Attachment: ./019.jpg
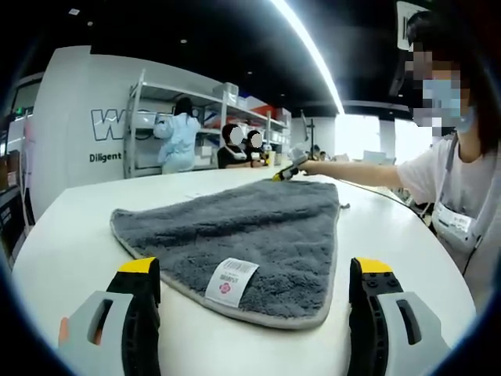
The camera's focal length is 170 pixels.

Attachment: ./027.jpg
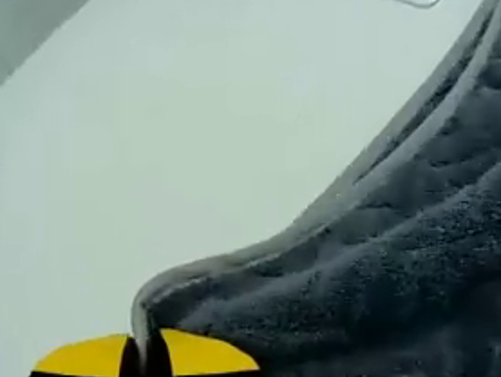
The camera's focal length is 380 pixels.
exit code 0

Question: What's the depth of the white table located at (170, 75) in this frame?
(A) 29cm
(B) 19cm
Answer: (A) 29cm

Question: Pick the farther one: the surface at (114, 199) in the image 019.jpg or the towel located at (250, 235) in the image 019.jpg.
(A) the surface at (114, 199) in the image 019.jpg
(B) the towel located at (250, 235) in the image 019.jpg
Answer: (A) the surface at (114, 199) in the image 019.jpg

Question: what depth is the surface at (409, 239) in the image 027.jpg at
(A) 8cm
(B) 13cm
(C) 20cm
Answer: (B) 13cm

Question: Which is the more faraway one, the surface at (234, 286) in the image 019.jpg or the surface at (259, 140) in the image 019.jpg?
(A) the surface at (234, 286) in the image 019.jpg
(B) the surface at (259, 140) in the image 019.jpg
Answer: (B) the surface at (259, 140) in the image 019.jpg

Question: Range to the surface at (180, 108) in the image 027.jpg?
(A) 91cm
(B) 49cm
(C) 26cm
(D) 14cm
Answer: (C) 26cm

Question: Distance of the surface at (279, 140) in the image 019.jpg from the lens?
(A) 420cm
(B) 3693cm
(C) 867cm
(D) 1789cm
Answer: (A) 420cm

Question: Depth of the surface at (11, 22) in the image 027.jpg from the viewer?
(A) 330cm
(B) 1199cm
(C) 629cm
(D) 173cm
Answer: (D) 173cm

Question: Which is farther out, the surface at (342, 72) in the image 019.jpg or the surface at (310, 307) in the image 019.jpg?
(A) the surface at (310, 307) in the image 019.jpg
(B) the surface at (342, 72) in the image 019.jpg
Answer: (B) the surface at (342, 72) in the image 019.jpg

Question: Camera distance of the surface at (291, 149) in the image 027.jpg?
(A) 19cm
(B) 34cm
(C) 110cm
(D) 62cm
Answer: (A) 19cm

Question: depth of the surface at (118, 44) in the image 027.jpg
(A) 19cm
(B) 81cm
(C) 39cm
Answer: (C) 39cm

